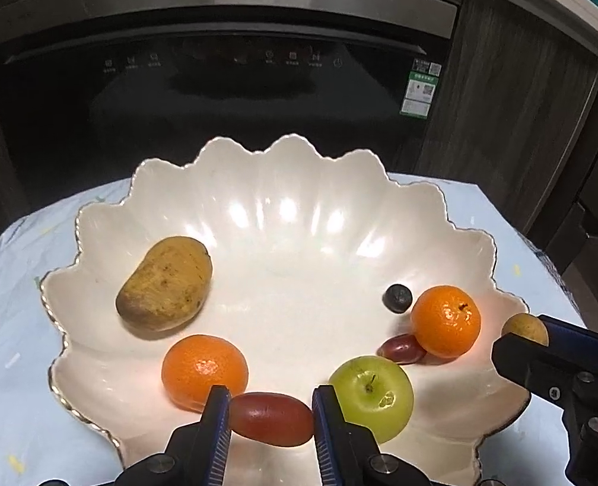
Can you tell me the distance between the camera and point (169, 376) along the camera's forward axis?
0.162 m

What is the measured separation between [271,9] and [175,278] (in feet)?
1.068

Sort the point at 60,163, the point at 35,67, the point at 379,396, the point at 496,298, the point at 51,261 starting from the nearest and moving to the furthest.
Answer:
1. the point at 379,396
2. the point at 496,298
3. the point at 51,261
4. the point at 35,67
5. the point at 60,163

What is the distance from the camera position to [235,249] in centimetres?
27.7

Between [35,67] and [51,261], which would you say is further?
[35,67]

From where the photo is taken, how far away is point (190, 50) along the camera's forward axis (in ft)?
1.212

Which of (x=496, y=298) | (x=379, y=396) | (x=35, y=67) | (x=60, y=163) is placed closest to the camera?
(x=379, y=396)

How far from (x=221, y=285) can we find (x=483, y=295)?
18.2 cm

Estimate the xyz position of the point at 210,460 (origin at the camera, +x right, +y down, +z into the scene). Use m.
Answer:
(-0.020, 0.049, 0.071)

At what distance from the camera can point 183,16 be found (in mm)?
340

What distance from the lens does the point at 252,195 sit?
29.2cm

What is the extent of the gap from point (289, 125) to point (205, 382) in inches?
14.81

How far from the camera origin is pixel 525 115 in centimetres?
48.5

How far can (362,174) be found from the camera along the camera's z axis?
299 millimetres

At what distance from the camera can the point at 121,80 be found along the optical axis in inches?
14.69

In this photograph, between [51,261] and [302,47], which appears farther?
[302,47]

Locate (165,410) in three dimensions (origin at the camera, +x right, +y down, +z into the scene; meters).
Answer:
(-0.072, 0.089, 0.172)

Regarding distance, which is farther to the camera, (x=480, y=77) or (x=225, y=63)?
(x=480, y=77)

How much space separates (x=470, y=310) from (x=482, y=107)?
0.402m

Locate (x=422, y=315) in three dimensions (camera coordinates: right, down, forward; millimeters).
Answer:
(75, 42, 209)

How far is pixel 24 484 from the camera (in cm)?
12.7

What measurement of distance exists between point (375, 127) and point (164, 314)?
39.4 centimetres

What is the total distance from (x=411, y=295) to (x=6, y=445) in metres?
0.292
